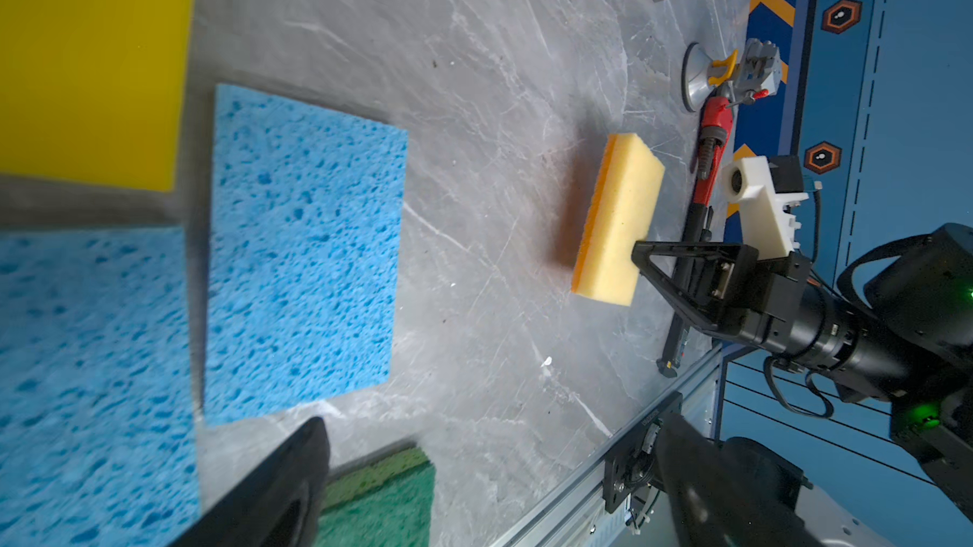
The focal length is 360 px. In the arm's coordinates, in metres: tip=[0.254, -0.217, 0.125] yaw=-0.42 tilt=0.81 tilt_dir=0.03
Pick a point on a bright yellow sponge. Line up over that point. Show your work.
Bright yellow sponge: at (87, 46)
Spot straight below the gripper: (341, 325)
Gap right in the image: about -0.067 m
Gap up in the image: about 0.096 m
Image right, in the arm's axes = (cos(yaw), sin(yaw)) = (cos(-0.42), sin(-0.42)) = (0.913, -0.408)
Image up, in the arm's axes = (-sin(yaw), cos(yaw)) = (0.408, 0.913)
Move = gap right * image right + gap up * image up = -0.067 * (0.913, -0.408) + 0.096 * (0.408, 0.913) = (-0.022, 0.115) m
New position = tip + move = (0.254, -0.217) + (-0.022, 0.115) = (0.232, -0.102) m
Distance to move = sqrt((-0.022)^2 + 0.115^2) = 0.117 m
Lined up before the move (within 0.02 m)? 0.117 >= 0.02, so no
